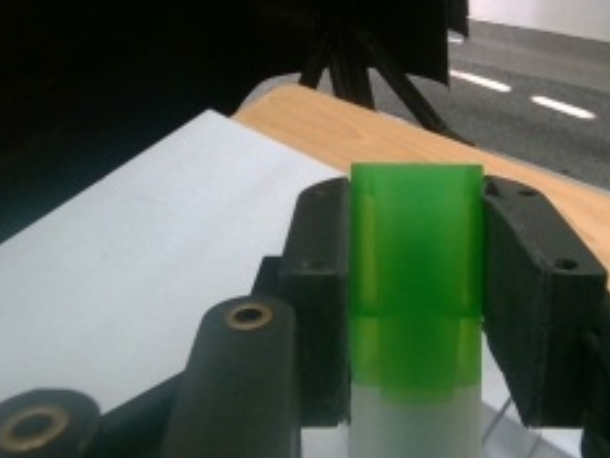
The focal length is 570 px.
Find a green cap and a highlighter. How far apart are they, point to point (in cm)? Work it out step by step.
Green cap: at (414, 200), depth: about 8.9 cm
Highlighter: at (414, 328), depth: about 8.6 cm
Gap across the image: about 1.9 cm
Depth gap = 8.9 - 8.6 = 0.3 cm
Total distance = sqrt(gap across the image^2 + depth gap^2) = sqrt(1.9^2 + 0.3^2) = 1.9 cm
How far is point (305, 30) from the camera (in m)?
1.52
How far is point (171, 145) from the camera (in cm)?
52.9
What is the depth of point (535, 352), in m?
0.07
